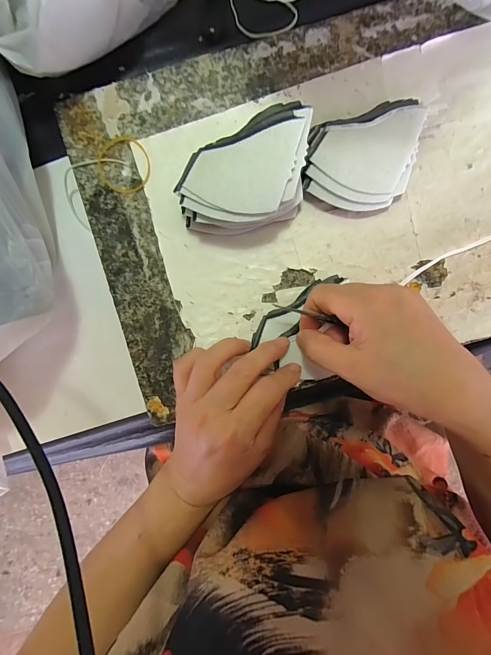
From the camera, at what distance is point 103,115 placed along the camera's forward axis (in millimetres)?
279

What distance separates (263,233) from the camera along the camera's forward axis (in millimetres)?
288

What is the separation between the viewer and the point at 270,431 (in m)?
0.27

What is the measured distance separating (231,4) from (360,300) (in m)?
0.29

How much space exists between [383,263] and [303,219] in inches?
3.20

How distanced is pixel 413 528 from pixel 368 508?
3.1cm

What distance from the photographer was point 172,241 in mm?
287

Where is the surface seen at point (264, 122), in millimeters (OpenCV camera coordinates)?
(14, -150, 237)

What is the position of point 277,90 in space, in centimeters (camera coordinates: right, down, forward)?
(2.8, -20.1, 27.5)

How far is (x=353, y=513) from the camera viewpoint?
25.0 centimetres

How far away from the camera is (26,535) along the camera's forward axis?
44.86 inches

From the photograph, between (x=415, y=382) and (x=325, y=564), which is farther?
(x=325, y=564)

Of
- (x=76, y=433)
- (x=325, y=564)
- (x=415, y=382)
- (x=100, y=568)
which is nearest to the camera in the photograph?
(x=415, y=382)

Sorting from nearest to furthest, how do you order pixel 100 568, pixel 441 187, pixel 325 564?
pixel 325 564
pixel 100 568
pixel 441 187

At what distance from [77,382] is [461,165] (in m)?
0.41

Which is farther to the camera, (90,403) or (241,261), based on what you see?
(90,403)

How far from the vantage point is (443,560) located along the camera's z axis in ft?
0.70

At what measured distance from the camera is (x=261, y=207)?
241 mm

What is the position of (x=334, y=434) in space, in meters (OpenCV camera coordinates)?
(0.098, 0.118, 0.358)

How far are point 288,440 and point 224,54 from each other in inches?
14.30

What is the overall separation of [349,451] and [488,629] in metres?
0.17

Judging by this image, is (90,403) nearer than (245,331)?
No

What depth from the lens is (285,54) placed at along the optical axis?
0.896 ft
